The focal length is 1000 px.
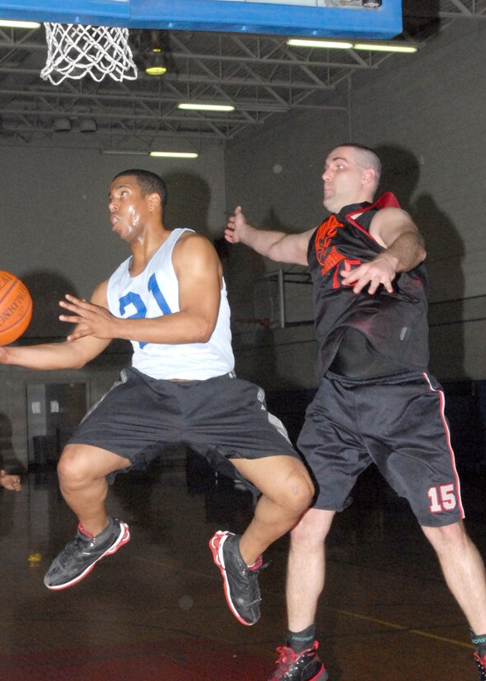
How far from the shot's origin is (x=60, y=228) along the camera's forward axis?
76.9ft

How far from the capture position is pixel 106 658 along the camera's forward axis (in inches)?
225

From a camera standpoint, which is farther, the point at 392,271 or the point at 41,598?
the point at 41,598

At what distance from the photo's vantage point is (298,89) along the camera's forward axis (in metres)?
21.9

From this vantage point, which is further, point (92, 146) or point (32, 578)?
point (92, 146)

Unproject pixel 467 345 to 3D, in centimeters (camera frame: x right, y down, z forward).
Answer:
(389, 9, 1746)

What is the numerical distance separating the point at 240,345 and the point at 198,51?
7016mm

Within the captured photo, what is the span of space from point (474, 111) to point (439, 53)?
5.22ft

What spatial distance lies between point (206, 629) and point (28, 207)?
18240 millimetres

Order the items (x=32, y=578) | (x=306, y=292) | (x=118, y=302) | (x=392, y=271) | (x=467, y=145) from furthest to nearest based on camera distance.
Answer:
(x=306, y=292) > (x=467, y=145) > (x=32, y=578) > (x=118, y=302) > (x=392, y=271)

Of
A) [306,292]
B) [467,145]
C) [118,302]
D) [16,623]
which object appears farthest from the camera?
[306,292]

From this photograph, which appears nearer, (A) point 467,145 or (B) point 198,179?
(A) point 467,145

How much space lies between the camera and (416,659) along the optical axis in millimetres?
5536

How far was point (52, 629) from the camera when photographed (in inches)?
256

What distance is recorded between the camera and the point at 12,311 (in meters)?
4.49

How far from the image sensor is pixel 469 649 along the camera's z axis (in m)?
5.71

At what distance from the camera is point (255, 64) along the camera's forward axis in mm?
20759

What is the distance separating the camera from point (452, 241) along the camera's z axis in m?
17.9

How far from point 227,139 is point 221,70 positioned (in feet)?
15.7

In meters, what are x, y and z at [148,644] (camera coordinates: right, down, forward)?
(-0.57, 1.83, 6.01)

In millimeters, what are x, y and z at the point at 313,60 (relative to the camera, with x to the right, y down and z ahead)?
(1366, -5469, 19590)

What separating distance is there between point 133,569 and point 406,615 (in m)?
3.10

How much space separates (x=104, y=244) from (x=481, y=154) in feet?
32.6
